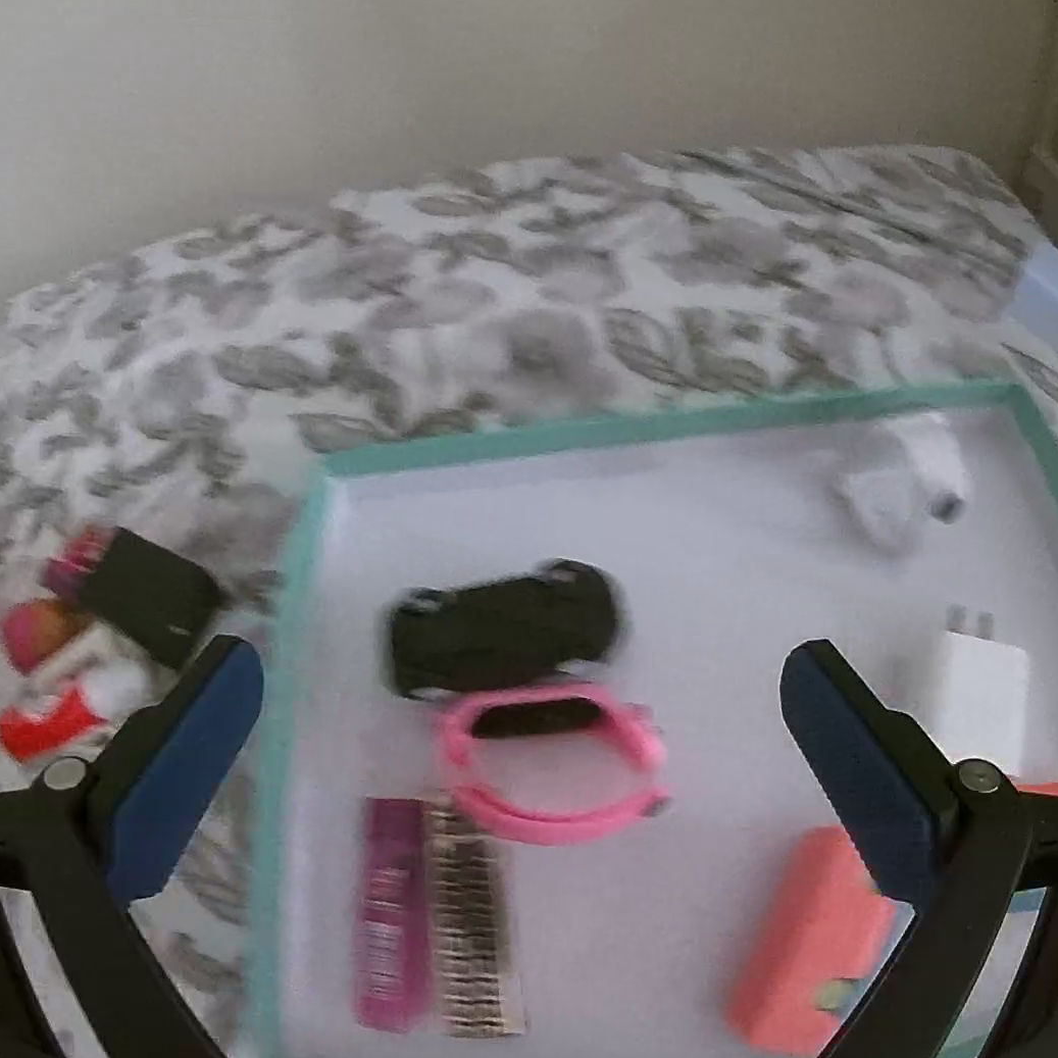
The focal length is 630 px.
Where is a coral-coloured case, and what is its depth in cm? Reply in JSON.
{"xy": [807, 943], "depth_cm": 11.4}
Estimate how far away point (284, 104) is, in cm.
40.1
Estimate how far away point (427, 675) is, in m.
0.178
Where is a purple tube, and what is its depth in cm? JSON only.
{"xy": [389, 912], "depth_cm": 14.6}
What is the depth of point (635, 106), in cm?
39.8
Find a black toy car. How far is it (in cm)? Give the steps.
Location: (506, 637)
Opposite edges: (386, 656), (620, 605)
Size in pixels = √((620 - 386)² + (656 - 605)²) = 239 px
Actual size ≈ 7.3 cm
Distance from the camera = focal length · actual size / size in pixels = 630 · 7.3 / 239 = 19.2 cm
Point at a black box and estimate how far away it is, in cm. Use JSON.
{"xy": [154, 586], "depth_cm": 21.1}
